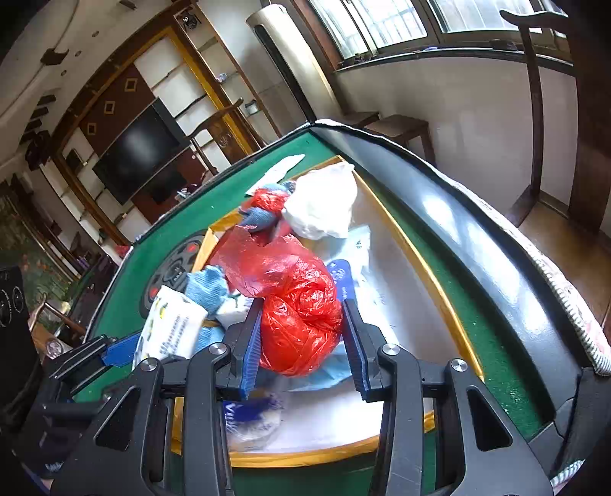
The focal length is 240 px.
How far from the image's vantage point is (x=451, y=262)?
0.182 metres

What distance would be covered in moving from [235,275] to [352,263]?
0.360 ft

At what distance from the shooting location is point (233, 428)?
0.140 meters

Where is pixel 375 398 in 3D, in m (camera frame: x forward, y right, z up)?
(0.066, 0.025, -0.052)

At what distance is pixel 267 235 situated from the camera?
27.5 centimetres

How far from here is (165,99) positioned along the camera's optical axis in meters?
1.992

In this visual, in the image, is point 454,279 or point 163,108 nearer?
point 454,279

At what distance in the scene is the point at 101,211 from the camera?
239.0cm

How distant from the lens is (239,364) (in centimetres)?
7.1

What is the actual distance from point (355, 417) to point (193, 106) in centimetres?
294.0

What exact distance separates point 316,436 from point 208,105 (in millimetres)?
2889

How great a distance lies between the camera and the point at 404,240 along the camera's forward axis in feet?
0.575

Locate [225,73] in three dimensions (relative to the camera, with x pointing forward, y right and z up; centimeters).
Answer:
(196.4, -84.0, 190.9)

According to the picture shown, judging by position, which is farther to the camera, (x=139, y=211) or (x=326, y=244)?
(x=139, y=211)

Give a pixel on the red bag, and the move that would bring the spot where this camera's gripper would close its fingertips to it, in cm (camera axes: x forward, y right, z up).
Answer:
(302, 324), offset (-2.3, -0.1, 0.0)

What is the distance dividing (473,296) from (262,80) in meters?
2.707

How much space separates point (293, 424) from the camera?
0.146 m

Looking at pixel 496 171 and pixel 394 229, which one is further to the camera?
pixel 496 171
